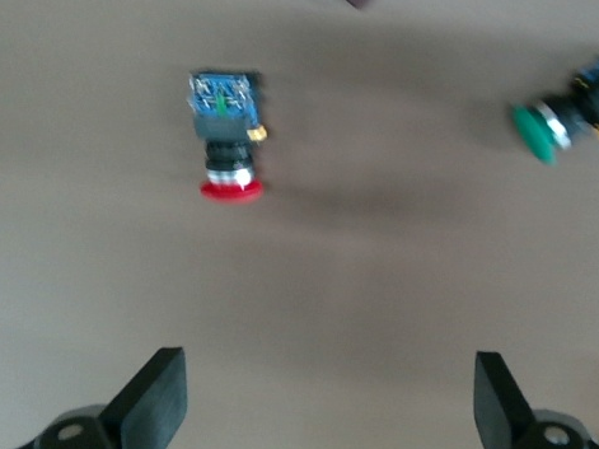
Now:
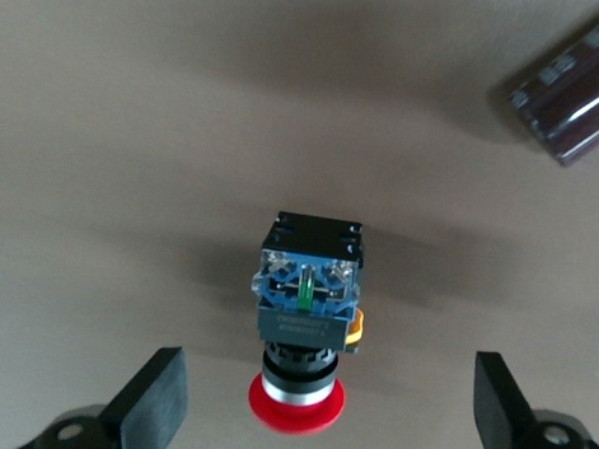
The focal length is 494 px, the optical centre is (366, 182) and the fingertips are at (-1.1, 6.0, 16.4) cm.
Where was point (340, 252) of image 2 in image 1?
[237, 74]
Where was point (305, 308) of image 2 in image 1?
[222, 115]
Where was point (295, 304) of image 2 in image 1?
[216, 113]
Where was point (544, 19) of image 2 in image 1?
out of view
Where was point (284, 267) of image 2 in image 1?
[206, 89]
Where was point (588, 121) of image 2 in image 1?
out of view
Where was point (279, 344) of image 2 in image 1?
[210, 142]
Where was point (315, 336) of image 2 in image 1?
[230, 132]
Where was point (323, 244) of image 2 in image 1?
[228, 75]
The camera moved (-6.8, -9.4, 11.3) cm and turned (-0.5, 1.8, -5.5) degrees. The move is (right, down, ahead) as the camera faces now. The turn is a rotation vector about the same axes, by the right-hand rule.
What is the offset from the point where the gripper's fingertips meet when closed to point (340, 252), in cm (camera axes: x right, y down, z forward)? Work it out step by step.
In image 1: (237, 74)
Lens distortion: small
Without the rotation = (237, 74) rotated by (0.5, -1.8, 5.5) degrees = (231, 56)
Shift in y = 56 − 252 = -196 px
Pixels from centre = 56 − 182 = -126 px
Depth = (focal length × move down − pixels from centre × move ahead) / shift = (494 × (-9.4) − (-126) × 11.3) / (-196) = (-4643.6 − (-1423.8)) / (-196) = -3219.8 / (-196) = 16.4 cm
Right of the camera = (x − centre x) × depth / focal length = (340 − 366) × 16.4 / 494 = -0.9 cm
Down from the camera = (y − centre y) × depth / focal length = (252 − 182) × 16.4 / 494 = 2.3 cm
Offset = (right, down, depth) − fingertips = (-0.9, 2.3, 16.4) − (-1.1, 6.0, 16.4) = (0.2, -3.7, 0.0) cm
Would the fingertips close on that exact spot? no
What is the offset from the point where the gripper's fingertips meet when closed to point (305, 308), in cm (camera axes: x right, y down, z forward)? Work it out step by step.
In image 1: (222, 115)
Lens distortion: small
Without the rotation = (222, 115) rotated by (0.5, -1.8, 5.5) degrees = (212, 96)
Shift in y = 96 − 308 = -212 px
Pixels from centre = 96 − 182 = -86 px
Depth = (focal length × move down − pixels from centre × move ahead) / shift = (494 × (-9.4) − (-86) × 11.3) / (-212) = (-4643.6 − (-971.8)) / (-212) = -3671.8 / (-212) = 17.3 cm
Right of the camera = (x − centre x) × depth / focal length = (305 − 366) × 17.3 / 494 = -2.1 cm
Down from the camera = (y − centre y) × depth / focal length = (308 − 182) × 17.3 / 494 = 4.4 cm
Offset = (right, down, depth) − fingertips = (-2.1, 4.4, 17.3) − (-1.1, 6.0, 16.4) = (-1.0, -1.6, 0.9) cm
Would the fingertips close on that exact spot? maybe
